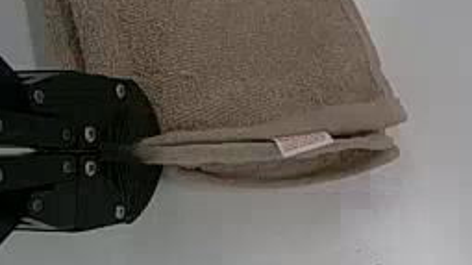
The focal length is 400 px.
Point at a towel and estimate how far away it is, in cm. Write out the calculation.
Position in the image: (208, 12)
Edges: (56, 55), (376, 55)
Span in pixels = 376 - 56 = 320 px
Actual span ~ 18.7 cm
Distance from the camera = focal length * actual span / span in pixels = 400 * 18.7 / 320 = 23.4 cm
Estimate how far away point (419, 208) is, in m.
0.259
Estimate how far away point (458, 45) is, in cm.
31.8
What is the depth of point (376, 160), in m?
0.238
